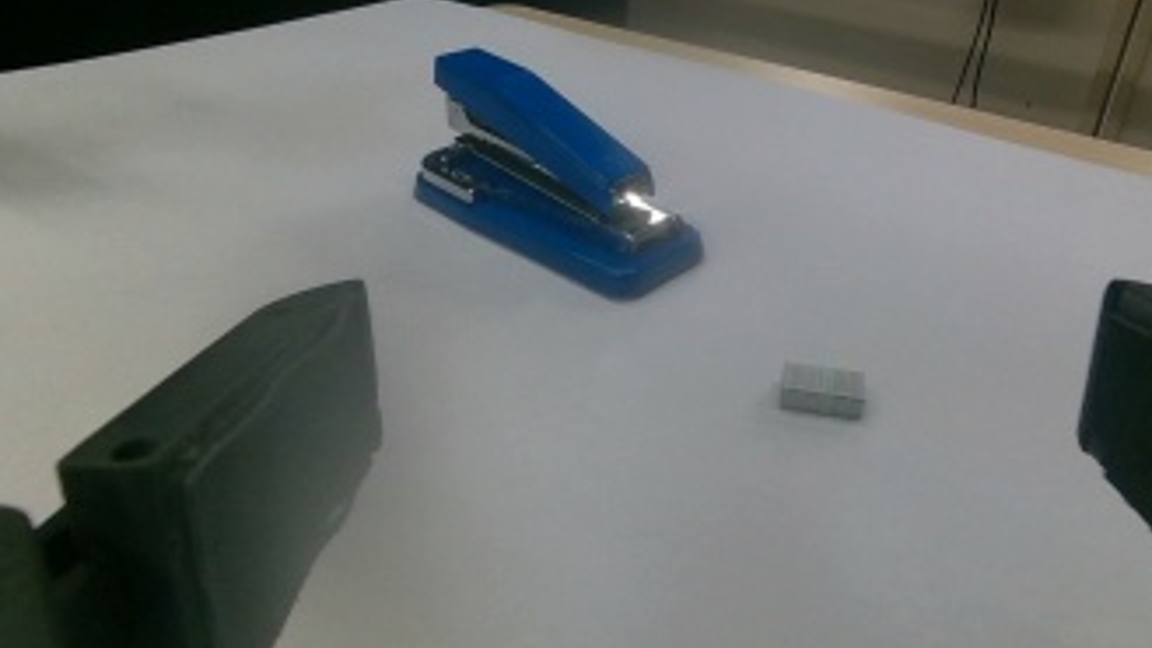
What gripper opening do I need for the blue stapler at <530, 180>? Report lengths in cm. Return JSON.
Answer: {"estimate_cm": 5.6}
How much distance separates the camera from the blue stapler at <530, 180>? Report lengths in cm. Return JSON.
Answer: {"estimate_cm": 29.9}
